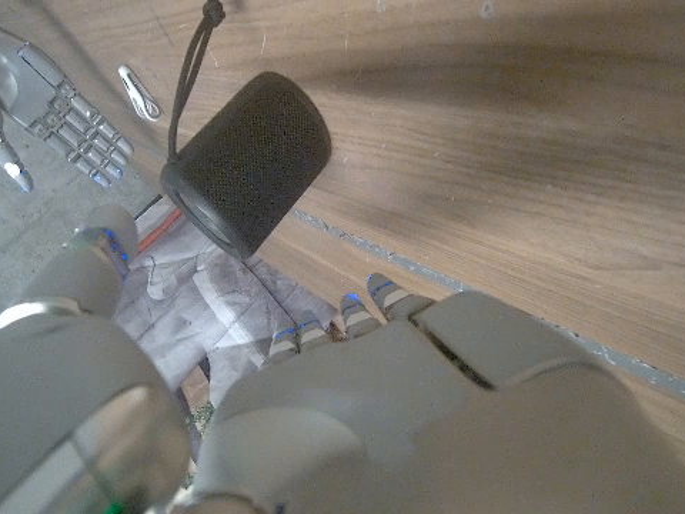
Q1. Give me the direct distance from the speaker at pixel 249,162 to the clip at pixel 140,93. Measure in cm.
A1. 29.9 cm

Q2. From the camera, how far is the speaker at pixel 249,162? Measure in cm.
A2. 20.0 cm

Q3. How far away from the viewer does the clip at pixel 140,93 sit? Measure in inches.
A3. 15.1 in

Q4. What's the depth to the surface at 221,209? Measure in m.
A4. 0.192 m

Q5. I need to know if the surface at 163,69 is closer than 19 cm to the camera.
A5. no

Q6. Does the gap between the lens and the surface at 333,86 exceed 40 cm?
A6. no

